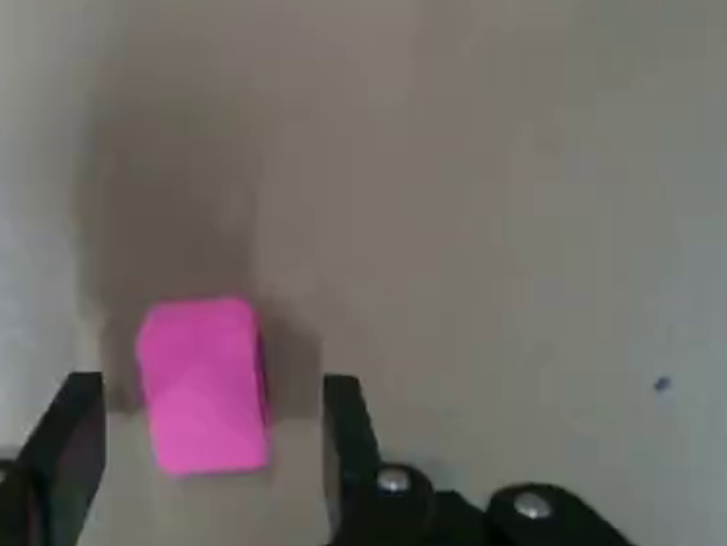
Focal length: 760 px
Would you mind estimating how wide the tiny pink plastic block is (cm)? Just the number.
2.4

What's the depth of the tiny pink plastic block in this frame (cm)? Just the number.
15.0

